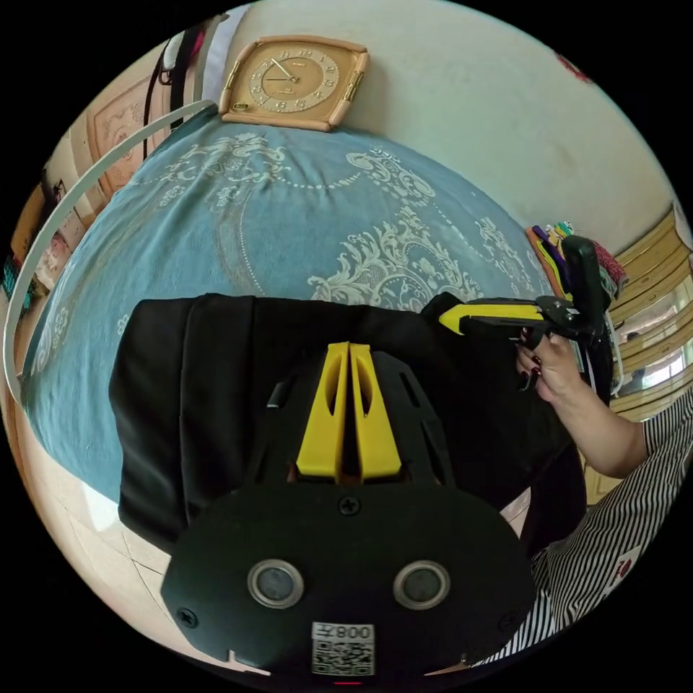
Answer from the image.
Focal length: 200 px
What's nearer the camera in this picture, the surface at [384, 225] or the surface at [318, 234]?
the surface at [318, 234]
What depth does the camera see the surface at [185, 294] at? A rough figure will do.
9 in
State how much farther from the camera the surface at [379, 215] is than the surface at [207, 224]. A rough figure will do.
6 in
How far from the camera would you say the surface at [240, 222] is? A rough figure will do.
11 in
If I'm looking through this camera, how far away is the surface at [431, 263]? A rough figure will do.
16 in
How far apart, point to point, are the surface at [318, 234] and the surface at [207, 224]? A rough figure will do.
8 in
